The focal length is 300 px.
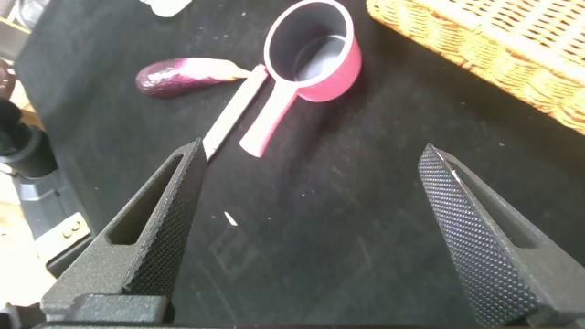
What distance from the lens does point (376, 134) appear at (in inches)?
11.27

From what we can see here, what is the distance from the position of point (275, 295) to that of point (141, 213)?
0.812 feet

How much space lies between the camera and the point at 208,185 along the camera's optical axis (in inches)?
14.44

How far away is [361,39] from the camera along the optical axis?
0.310 m

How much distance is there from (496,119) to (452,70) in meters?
0.057

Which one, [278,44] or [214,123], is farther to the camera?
[214,123]

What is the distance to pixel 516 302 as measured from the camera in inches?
3.00

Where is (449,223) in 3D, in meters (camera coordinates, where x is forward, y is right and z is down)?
(0.110, 0.059, 0.021)

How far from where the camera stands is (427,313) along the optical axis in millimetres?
243

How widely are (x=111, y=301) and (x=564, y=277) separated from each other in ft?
0.356

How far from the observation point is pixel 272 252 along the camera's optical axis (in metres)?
0.314

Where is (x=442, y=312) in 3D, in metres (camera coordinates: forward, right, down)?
(0.238, 0.123, 0.117)

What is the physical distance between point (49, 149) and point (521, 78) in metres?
0.686

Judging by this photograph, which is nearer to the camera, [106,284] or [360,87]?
[106,284]

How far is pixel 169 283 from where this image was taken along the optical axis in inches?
3.51

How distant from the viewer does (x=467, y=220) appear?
9.8 cm

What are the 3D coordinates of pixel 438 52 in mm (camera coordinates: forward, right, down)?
(271, 136, -106)

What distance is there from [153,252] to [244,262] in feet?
0.857

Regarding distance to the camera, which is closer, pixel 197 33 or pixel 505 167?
pixel 505 167

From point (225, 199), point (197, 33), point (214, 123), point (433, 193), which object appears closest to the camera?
point (433, 193)

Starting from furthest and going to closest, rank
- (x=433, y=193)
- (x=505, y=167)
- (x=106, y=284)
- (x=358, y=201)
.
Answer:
(x=358, y=201) → (x=505, y=167) → (x=433, y=193) → (x=106, y=284)

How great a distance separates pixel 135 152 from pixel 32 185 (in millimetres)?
283

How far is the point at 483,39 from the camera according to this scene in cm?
20.6
